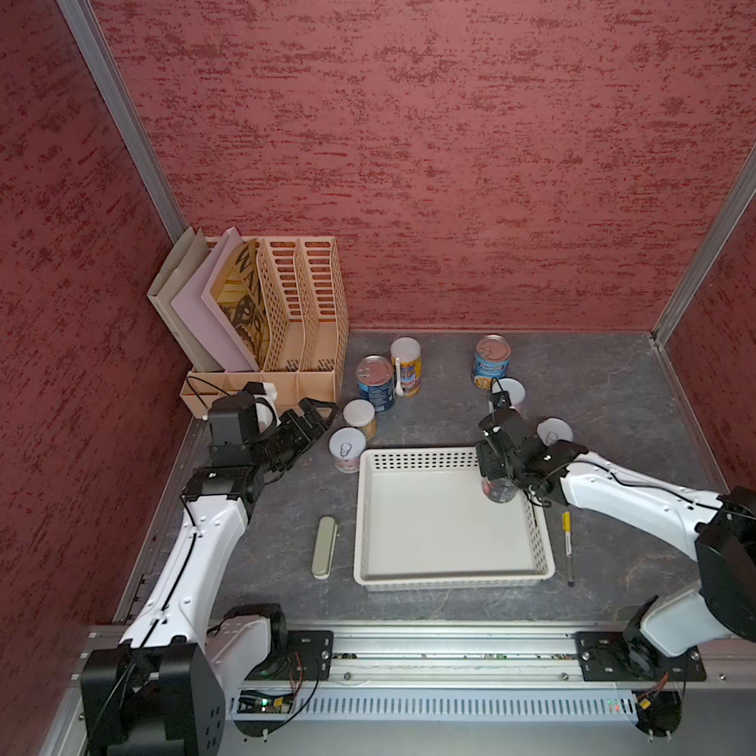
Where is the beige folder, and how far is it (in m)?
(191, 251), 0.957 m
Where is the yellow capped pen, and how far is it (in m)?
(567, 516), 0.899 m
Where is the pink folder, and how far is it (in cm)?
(198, 304), 88.1 cm
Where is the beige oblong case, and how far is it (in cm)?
(327, 528), 85.7 cm
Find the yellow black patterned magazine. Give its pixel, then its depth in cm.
(240, 291), 100.4 cm
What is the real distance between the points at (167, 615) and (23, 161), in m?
0.648
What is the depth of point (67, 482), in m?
0.721
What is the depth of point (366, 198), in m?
0.969
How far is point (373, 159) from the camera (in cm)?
90.3
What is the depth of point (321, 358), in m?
1.172
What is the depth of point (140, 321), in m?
0.899
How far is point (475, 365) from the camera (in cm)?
106.4
